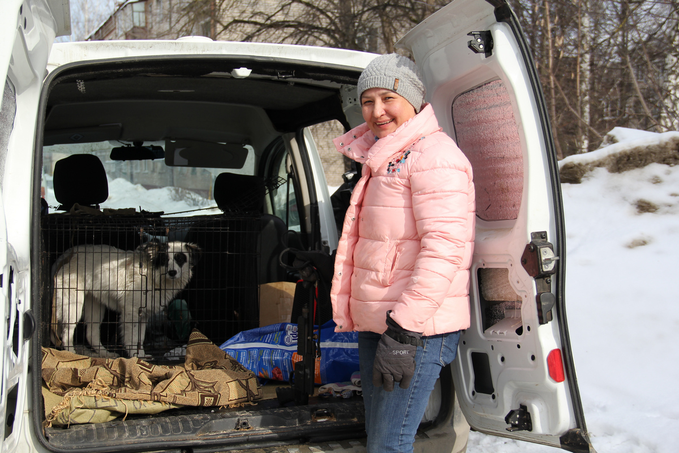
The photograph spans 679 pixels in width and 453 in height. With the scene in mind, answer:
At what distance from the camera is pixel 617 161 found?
286 inches

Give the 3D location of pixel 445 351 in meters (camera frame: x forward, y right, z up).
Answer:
(1.98, 0.40, -0.47)

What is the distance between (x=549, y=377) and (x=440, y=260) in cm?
65

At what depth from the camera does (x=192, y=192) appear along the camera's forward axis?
484 cm

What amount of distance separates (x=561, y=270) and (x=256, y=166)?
345 cm

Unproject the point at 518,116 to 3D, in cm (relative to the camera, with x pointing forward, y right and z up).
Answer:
(198, 68, 42)

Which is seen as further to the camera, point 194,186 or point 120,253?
point 194,186

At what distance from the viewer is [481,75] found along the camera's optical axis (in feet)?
7.01

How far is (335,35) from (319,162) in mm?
9276

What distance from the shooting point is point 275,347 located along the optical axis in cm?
314

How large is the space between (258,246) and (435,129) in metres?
2.27

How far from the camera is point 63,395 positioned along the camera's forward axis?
2686 mm

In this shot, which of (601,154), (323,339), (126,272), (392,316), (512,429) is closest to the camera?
(392,316)

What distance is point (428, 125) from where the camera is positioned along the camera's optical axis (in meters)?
2.00

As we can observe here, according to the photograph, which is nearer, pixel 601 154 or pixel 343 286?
pixel 343 286

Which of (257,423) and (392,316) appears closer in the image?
(392,316)

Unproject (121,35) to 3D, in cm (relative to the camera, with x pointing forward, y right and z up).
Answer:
(1769, -738, 646)

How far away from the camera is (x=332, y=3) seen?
41.3ft

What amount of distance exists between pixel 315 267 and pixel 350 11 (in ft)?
36.6

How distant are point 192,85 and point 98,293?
172 centimetres

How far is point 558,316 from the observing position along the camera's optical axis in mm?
1957

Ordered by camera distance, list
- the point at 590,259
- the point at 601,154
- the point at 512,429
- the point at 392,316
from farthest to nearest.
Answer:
the point at 601,154, the point at 590,259, the point at 512,429, the point at 392,316

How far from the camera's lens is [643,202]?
6.71 metres
